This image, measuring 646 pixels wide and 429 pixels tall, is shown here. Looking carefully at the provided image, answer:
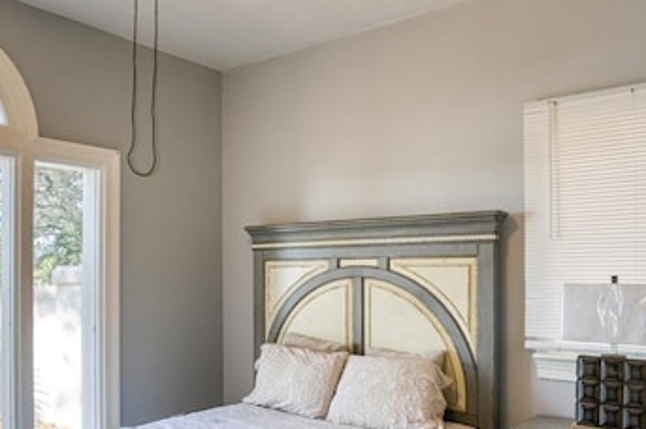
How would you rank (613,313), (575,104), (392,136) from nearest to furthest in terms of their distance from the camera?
(613,313) < (575,104) < (392,136)

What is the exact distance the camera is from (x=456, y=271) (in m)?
3.32

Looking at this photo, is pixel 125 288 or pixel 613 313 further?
pixel 125 288

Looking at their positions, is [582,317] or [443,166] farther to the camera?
[443,166]

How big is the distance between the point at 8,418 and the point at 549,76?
3.36m

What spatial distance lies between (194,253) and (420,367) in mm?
1844

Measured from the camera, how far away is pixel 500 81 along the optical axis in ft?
11.1

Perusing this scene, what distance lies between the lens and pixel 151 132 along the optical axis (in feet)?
12.8

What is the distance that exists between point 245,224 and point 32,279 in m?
1.59

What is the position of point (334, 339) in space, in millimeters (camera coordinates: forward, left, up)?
(3681, -59, -786)

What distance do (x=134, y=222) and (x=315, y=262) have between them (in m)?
1.19

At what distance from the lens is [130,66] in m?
3.80

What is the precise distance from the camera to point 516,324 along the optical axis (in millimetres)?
3212

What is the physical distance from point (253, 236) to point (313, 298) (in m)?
0.65

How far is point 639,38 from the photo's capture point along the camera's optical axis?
3.07 m

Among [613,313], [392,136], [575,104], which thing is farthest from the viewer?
[392,136]

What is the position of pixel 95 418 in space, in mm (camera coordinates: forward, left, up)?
(3386, 1388, -1243)

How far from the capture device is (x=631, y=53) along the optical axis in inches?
121

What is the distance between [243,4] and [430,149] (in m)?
1.33

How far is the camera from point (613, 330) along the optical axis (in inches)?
103

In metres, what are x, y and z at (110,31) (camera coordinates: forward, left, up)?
(3.66, 1.32, 1.12)

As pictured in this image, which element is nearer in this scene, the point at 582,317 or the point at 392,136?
the point at 582,317

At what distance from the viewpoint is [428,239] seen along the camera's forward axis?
342cm
